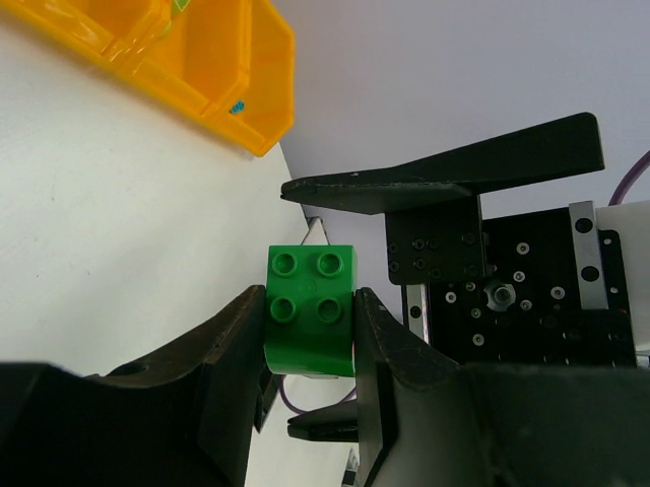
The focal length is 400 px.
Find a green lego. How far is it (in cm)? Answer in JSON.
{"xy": [310, 278], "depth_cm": 13.8}
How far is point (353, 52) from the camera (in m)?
0.595
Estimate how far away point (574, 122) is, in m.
0.149
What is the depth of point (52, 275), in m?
0.312
